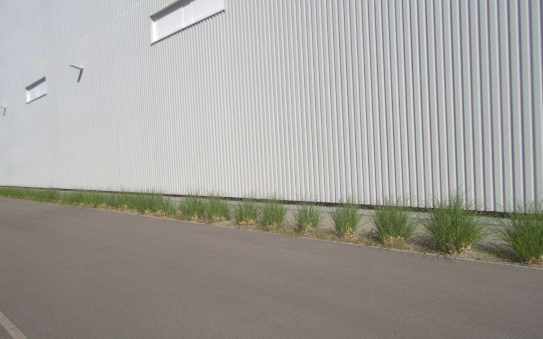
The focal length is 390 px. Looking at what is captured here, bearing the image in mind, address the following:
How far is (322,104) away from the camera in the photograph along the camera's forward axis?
923cm

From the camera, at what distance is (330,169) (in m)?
9.22

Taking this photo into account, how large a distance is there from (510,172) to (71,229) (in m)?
9.19

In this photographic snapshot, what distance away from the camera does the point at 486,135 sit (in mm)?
7006

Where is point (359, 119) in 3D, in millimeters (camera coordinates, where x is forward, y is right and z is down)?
(8614, 1912, -1063)

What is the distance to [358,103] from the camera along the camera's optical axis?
8.59 meters

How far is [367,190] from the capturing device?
8.61 metres

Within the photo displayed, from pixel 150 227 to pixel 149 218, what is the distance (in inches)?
53.4

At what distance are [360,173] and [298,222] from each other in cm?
187

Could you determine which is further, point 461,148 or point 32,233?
point 32,233

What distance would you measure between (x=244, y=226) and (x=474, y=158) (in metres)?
4.38

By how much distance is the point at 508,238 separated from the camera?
474 centimetres

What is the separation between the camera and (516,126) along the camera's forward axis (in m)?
6.65

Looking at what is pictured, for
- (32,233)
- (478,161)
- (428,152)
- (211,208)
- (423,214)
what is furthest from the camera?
(32,233)

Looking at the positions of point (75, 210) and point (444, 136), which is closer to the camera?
point (444, 136)

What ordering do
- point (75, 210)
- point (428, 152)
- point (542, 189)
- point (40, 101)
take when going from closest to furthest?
point (542, 189) < point (428, 152) < point (75, 210) < point (40, 101)

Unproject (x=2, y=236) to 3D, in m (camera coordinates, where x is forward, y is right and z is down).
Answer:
(8.93, -6.28, 1.52)

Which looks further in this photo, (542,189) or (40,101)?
(40,101)

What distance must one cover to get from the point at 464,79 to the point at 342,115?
2.56 meters

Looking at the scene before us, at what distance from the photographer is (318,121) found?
9346 millimetres

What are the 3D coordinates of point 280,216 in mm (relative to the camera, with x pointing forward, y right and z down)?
(7153, 160, 837)

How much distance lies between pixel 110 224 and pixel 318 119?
222 inches

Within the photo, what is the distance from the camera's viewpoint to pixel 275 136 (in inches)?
407
